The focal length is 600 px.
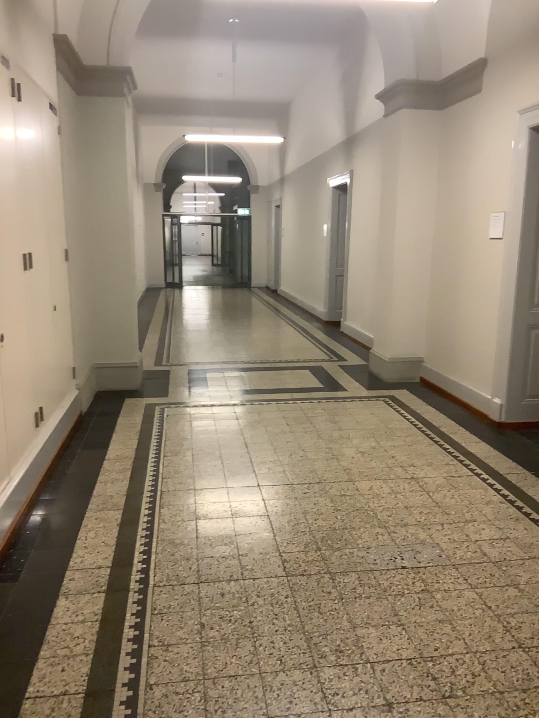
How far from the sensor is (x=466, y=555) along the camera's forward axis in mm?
2912

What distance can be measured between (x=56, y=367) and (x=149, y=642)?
258 centimetres

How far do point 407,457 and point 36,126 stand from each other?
3.31m

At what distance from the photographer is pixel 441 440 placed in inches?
178

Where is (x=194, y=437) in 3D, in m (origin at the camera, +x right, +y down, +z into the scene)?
(-0.56, 0.65, 4.50)

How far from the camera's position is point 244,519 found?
327 cm

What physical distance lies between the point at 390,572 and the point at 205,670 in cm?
102

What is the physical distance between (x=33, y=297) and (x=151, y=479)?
1.33 metres

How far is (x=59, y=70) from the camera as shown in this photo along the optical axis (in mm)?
4699

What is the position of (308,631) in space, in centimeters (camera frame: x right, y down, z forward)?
(16, 110, 235)

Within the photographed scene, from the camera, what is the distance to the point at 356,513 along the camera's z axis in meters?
3.36

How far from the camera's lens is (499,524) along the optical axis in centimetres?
322

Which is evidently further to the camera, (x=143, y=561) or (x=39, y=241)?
(x=39, y=241)

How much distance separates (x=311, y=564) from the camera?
2828mm

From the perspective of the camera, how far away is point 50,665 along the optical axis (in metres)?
2.14

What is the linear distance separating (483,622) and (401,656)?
0.42 m

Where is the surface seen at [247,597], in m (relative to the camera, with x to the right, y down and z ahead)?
(-0.09, 1.06, 2.56)

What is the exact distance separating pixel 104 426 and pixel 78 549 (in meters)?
1.83

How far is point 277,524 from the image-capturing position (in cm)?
321
